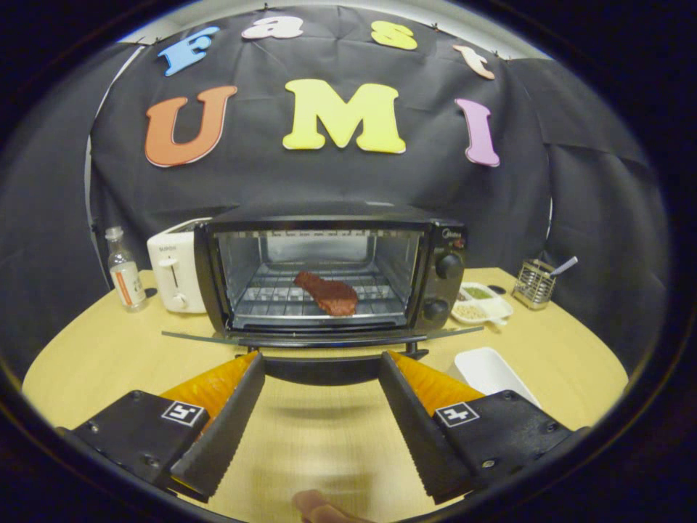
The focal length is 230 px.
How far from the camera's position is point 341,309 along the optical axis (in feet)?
0.998

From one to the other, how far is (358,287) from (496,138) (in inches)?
32.95

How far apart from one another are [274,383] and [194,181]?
65.9cm

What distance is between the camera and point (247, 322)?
298 millimetres

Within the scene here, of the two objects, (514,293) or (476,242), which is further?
(476,242)

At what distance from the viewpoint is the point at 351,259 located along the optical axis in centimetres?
51.5

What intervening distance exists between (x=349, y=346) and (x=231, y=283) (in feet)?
0.639

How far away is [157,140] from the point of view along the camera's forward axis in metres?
0.457

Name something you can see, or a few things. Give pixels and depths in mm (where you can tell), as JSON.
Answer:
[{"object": "table", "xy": [94, 363]}, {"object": "toaster oven", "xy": [330, 272], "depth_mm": 476}]

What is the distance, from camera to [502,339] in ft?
1.052

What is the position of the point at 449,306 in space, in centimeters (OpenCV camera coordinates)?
(14.7, 7.2, 30.9)

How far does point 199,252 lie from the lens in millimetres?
243

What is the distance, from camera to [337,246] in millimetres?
504

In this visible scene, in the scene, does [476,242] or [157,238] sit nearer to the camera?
[157,238]

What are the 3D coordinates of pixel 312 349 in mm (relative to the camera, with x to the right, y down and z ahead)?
(-48, 141, 304)

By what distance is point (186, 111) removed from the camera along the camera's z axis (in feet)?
1.462

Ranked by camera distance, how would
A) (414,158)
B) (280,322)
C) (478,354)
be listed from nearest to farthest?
(478,354) → (280,322) → (414,158)

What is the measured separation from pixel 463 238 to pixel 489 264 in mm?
660
